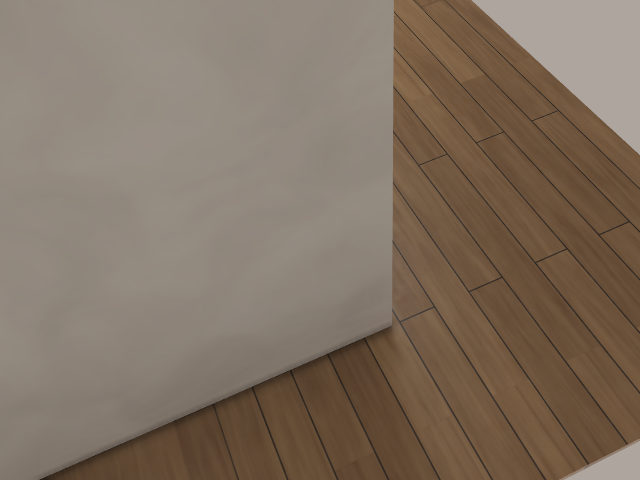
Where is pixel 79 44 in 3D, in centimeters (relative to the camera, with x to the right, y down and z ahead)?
(-37.6, -30.6, 95.0)

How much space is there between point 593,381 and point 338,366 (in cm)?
82.7

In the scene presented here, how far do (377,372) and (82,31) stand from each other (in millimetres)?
1459

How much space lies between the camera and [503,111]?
2722 millimetres

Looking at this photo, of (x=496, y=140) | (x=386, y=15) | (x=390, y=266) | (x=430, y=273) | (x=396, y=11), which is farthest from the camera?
(x=396, y=11)

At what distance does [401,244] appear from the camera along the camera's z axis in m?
2.345

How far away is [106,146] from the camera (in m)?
1.110

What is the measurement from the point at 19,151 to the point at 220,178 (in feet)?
1.277

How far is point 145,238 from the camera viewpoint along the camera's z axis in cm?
132.6

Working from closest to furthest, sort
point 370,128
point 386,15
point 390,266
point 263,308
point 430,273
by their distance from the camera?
1. point 386,15
2. point 370,128
3. point 263,308
4. point 390,266
5. point 430,273

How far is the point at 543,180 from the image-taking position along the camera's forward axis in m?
2.467

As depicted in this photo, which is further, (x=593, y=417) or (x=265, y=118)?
(x=593, y=417)

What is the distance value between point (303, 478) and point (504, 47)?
7.328ft

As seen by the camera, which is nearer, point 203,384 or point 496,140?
point 203,384

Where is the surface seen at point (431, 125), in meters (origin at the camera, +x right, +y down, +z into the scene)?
(0.498, -0.511, 2.712)

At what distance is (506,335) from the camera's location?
2080 millimetres

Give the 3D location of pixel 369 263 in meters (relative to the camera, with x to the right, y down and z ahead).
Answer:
(0.145, 0.069, 1.776)

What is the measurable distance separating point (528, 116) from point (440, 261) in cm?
88.4

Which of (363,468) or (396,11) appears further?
(396,11)

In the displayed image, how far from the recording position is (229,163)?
4.142ft

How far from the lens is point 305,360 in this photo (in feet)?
6.800

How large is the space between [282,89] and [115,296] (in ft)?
2.102

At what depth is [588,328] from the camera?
81.39 inches
